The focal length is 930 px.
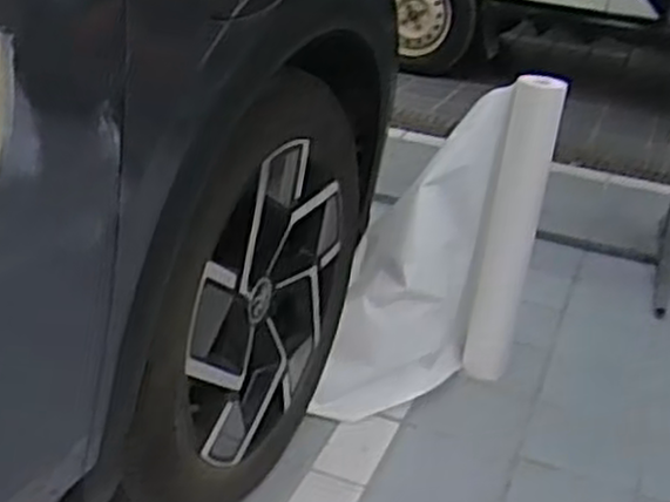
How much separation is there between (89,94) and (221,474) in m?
0.767

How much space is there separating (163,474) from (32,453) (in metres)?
0.366

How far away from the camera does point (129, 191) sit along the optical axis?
0.859 m

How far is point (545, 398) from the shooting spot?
1.750m

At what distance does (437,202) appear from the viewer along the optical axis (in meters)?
1.635

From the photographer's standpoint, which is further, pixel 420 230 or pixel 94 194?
pixel 420 230

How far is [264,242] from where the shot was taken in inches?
50.17

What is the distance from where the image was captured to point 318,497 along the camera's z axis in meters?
1.495

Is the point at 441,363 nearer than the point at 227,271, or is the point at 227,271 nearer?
the point at 227,271

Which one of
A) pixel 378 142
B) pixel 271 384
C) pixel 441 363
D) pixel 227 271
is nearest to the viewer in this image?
pixel 227 271

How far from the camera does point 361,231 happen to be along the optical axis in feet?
5.508

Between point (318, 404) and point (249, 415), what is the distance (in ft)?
0.933

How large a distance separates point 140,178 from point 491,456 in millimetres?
979

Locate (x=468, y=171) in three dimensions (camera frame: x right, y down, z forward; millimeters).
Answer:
(234, -139, 1635)

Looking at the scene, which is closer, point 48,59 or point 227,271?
point 48,59

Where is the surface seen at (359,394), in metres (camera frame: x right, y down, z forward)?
(0.044, 0.256, 1.655)

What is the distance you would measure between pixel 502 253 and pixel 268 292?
0.532m

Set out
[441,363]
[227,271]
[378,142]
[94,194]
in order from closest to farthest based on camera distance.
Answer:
[94,194] < [227,271] < [378,142] < [441,363]

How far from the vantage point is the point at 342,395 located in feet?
5.416

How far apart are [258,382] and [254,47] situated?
56.9 cm

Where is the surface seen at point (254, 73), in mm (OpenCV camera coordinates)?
(-88, -194, 1014)

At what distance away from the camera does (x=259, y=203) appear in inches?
48.38

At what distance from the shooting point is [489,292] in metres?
1.763
